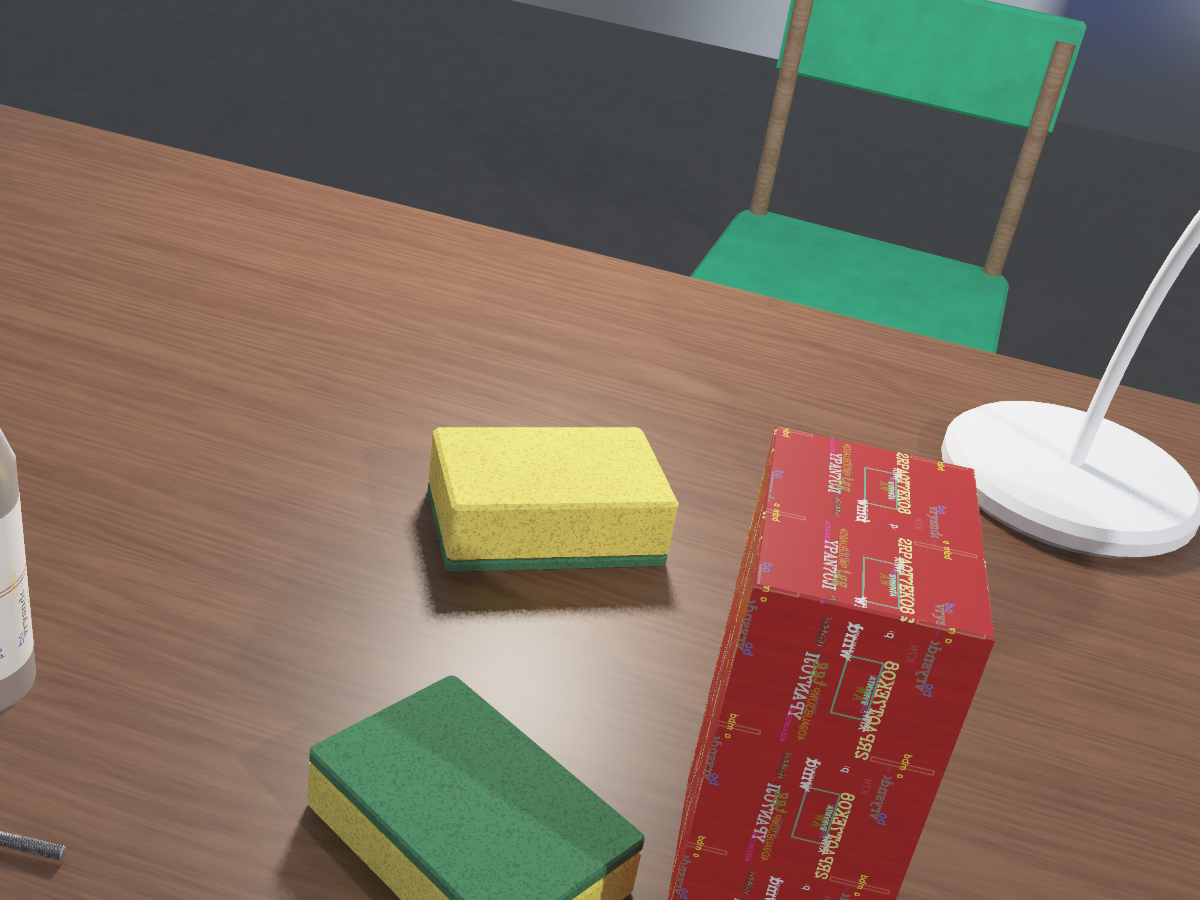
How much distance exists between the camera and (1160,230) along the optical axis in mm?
3837

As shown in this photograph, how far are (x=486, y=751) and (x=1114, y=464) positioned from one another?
452mm

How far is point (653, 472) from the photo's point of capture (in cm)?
66.2

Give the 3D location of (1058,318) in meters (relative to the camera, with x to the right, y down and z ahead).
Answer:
(1.079, -0.309, 3.186)

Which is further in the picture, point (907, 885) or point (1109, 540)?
point (1109, 540)

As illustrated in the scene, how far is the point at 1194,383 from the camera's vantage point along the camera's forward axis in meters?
2.985

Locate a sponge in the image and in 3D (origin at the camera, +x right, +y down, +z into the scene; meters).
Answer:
(467, 806), at (-0.046, 0.125, 0.474)

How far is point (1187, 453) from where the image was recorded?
845 mm

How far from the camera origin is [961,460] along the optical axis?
0.762 metres

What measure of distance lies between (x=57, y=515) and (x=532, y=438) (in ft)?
0.739

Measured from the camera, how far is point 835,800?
0.413 metres

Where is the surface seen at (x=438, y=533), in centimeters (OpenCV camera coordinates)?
(-7.8, 4.0, 65.3)

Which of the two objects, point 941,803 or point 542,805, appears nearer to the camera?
point 542,805

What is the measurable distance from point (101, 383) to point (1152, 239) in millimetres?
3570

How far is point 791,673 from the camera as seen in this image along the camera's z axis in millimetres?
392

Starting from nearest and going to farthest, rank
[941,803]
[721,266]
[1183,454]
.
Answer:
1. [941,803]
2. [1183,454]
3. [721,266]

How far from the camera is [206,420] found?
714 mm

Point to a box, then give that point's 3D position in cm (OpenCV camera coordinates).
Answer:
(836, 676), at (6.8, 6.5, 39.0)

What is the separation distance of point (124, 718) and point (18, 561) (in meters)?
0.074
